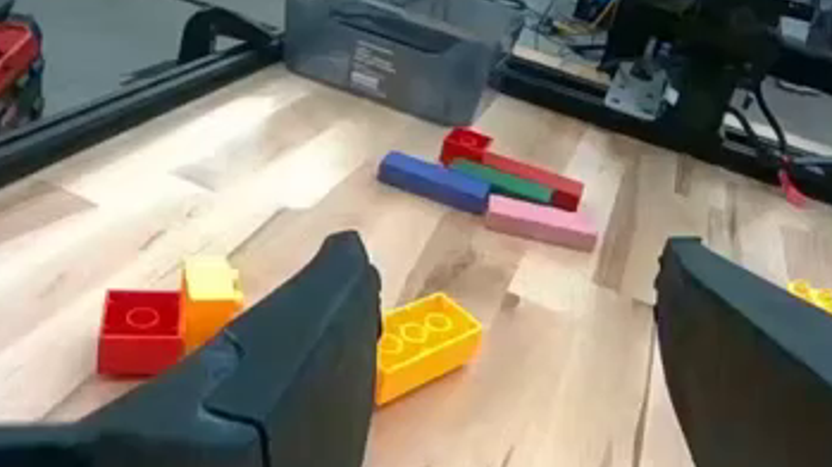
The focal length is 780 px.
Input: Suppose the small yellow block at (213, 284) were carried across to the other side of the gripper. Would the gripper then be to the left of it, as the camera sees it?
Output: yes
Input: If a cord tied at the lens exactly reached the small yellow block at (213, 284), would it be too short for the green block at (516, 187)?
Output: yes
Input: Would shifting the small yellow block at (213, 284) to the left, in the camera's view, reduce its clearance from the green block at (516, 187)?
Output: no
